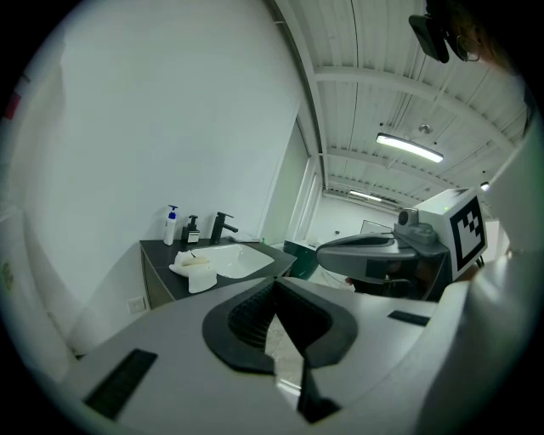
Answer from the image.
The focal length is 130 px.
### Where in the image do you see a pump bottle, and how far from the camera (in centimeters)? (Use "NOT_FOUND" if it's out of view.)
(171,224), 47 cm

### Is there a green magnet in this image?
No.

### What's nearer the camera in this picture, the surface at (304,177) or the white sink? (Use "NOT_FOUND" if it's out of view.)
The white sink.

### is there a black faucet here
Yes.

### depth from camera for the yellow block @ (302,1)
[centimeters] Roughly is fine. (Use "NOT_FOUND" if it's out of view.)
NOT_FOUND

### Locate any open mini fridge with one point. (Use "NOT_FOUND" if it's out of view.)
NOT_FOUND

